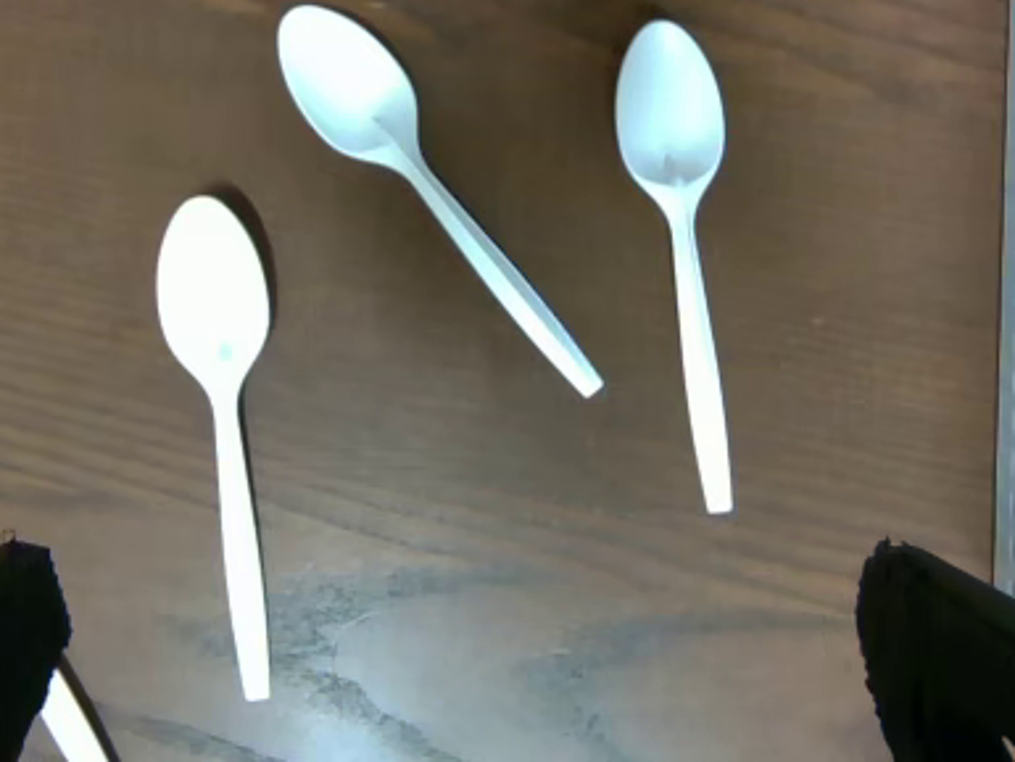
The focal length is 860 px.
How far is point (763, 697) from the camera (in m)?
0.282
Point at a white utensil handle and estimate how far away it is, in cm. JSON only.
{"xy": [504, 283], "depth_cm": 29.9}
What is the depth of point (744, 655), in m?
0.283
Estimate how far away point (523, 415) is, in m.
0.296
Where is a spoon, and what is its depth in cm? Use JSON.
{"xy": [351, 90], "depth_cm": 30.1}
